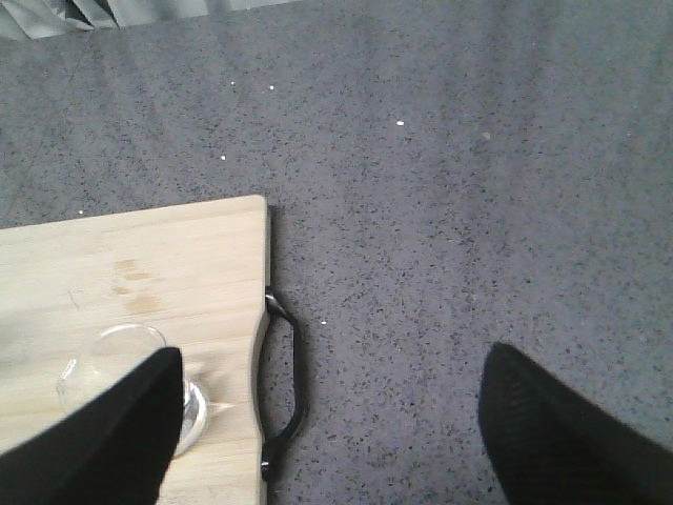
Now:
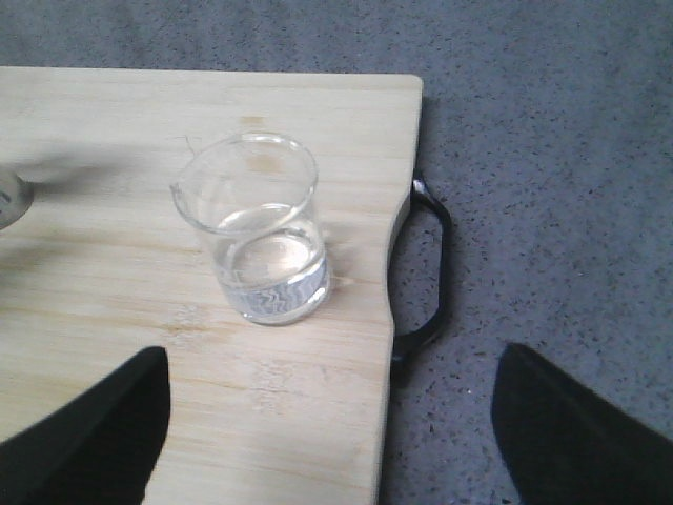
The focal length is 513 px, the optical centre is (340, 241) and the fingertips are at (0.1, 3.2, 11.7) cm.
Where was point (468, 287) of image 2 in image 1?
[320, 380]
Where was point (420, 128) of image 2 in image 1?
[270, 241]
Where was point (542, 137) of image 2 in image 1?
[366, 230]
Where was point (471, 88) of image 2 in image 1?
[309, 191]
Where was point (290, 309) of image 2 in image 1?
[178, 445]
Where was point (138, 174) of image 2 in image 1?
[32, 339]
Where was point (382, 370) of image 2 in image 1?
[255, 479]
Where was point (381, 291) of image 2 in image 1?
[249, 409]
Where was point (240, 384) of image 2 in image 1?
out of view
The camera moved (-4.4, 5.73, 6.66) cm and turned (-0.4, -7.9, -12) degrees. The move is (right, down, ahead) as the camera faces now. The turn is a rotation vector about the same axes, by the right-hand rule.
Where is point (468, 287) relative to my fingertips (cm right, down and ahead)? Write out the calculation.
In image 1: (320, 380)
Lens distortion: small
Without the rotation = (320, 380) rotated by (0.4, 7.9, 12) degrees = (362, 376)
Shift in x = 362 - 468 = -106 px
Pixels from centre = 362 - 340 = 22 px
Depth = (focal length * move right - pixels from centre * move ahead) / shift = (513 * (-4.4) - 22 * 6.66) / (-106) = (-2257.2 - 146.52) / (-106) = -2403.72 / (-106) = 22.7 cm
Right of the camera = (x - centre x) * depth / focal length = (468 - 340) * 22.7 / 513 = 5.7 cm
Down from the camera = (y - centre y) * depth / focal length = (287 - 241) * 22.7 / 513 = 2.0 cm
From the fingertips = (right, down, depth) - fingertips = (5.7, 2.0, 22.7) - (0.1, 3.2, 11.7) = (5.6, -1.2, 11.0) cm
Between the fingers? no
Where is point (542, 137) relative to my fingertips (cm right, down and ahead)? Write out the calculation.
In image 1: (366, 230)
Lens distortion: small
Without the rotation = (366, 230) rotated by (0.4, 7.9, 12) degrees = (440, 239)
Shift in x = 440 - 542 = -102 px
Pixels from centre = 440 - 340 = 100 px
Depth = (focal length * move right - pixels from centre * move ahead) / shift = (513 * (-4.4) - 100 * 6.66) / (-102) = (-2257.2 - 666) / (-102) = -2923.2 / (-102) = 28.7 cm
Right of the camera = (x - centre x) * depth / focal length = (542 - 340) * 28.7 / 513 = 11.3 cm
Down from the camera = (y - centre y) * depth / focal length = (137 - 241) * 28.7 / 513 = -5.8 cm
From the fingertips = (right, down, depth) - fingertips = (11.3, -5.8, 28.7) - (0.1, 3.2, 11.7) = (11.2, -9.0, 17.0) cm
Between the fingers? no
